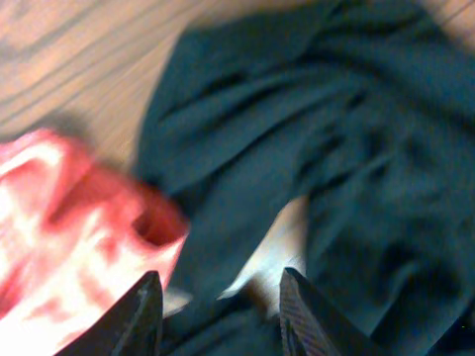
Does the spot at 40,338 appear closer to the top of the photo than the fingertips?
No.

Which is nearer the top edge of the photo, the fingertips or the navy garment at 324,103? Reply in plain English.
The navy garment at 324,103 is closer to the top edge than the fingertips.

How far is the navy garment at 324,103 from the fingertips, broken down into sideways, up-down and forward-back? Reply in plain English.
For the jaws to reach the navy garment at 324,103, they need to travel 2.7 inches right, 1.1 inches up and 5.7 inches forward.

